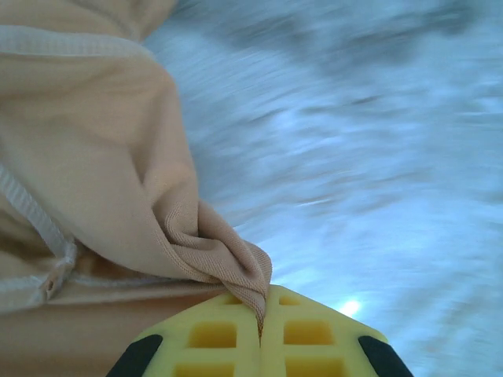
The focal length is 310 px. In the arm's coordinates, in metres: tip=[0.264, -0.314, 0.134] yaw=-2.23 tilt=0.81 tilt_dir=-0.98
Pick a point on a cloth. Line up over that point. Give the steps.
Cloth: pixel (71, 90)
Where the gripper would land: (205, 295)
Offset right in the image ~ -0.076 m
Offset up in the image ~ 0.089 m
Image right, in the arm's axes = (cos(yaw), sin(yaw)) = (cos(-2.23), sin(-2.23)) = (-0.612, -0.790)
Image up, in the arm's axes = (-sin(yaw), cos(yaw)) = (0.790, -0.612)
Move = offset right * image right + offset up * image up = -0.076 * (-0.612, -0.790) + 0.089 * (0.790, -0.612) = (0.117, 0.006) m
Goal = tip + move = (0.264, -0.314) + (0.117, 0.006) = (0.381, -0.308) m
Length of the move = sqrt(0.117**2 + 0.006**2) = 0.117 m
Lined up before the move (within 0.02 m)? 0.117 >= 0.02, so no
